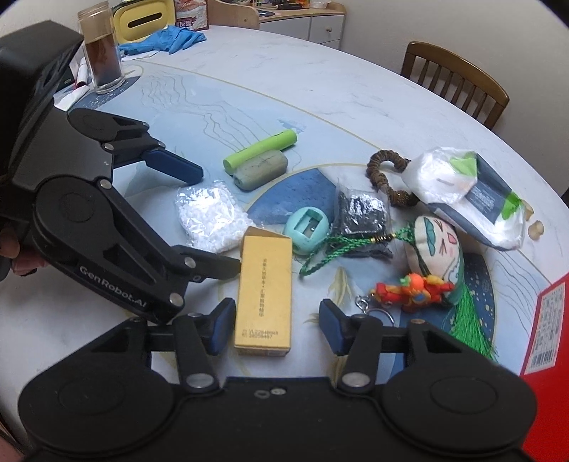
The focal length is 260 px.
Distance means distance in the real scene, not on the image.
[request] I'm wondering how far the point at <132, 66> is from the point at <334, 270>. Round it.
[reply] 59cm
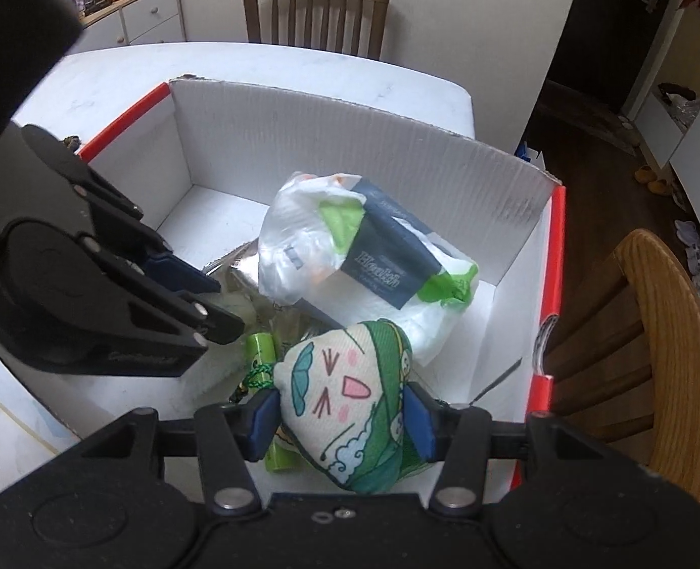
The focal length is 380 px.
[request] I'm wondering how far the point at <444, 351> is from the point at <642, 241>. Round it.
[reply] 29cm
